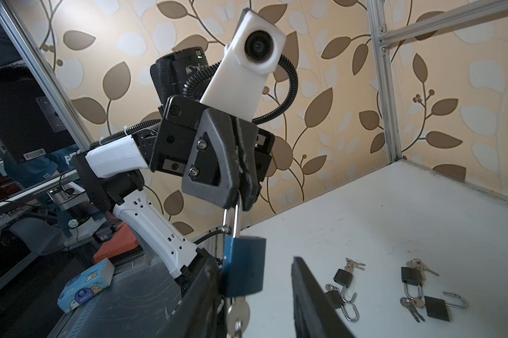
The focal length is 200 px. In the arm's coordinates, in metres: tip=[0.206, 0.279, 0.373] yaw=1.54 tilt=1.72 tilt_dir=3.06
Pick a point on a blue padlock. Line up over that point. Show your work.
Blue padlock: pixel (243, 265)
Spot straight below the gripper: (253, 268)
Error right in the image: about -0.004 m
Error up in the image: about -0.002 m
Image right, in the arm's axes = (cos(yaw), sin(yaw)) = (cos(1.54), sin(1.54)) = (0.031, 1.000)
Image up, in the arm's axes = (-sin(yaw), cos(yaw)) = (-1.000, 0.031)
Move = error right * image right + error up * image up = -0.004 * (0.031, 1.000) + (-0.002) * (-1.000, 0.031) = (0.002, -0.004) m
Target = tip + move = (0.206, 0.279) + (0.002, -0.004) = (0.208, 0.275) m
Length of the move = sqrt(0.002^2 + (-0.004)^2) = 0.004 m
Lined up before moving (within 0.02 m)? 0.004 < 0.02, so yes
